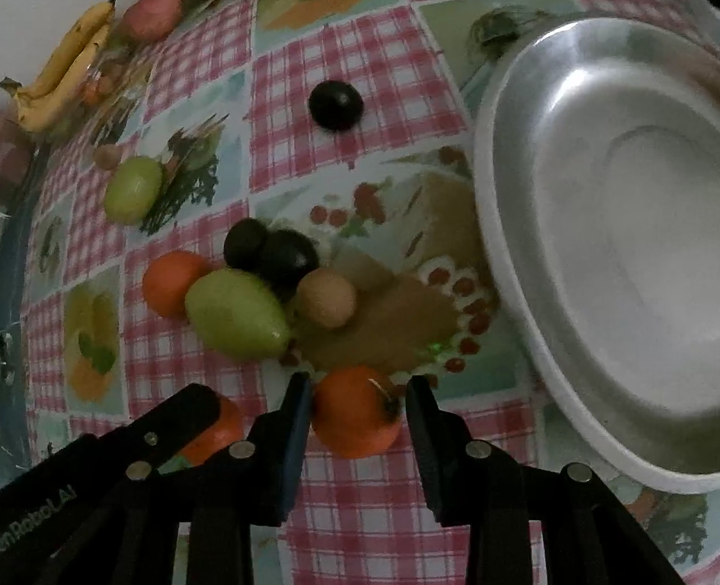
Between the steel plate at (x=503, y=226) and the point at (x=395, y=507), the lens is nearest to the steel plate at (x=503, y=226).
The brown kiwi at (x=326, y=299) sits 13.8cm from the camera.
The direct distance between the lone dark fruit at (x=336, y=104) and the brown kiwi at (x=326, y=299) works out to 9.7cm.
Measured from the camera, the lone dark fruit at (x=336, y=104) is 15.3cm away.
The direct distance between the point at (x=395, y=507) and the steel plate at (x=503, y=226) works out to 12.4cm.
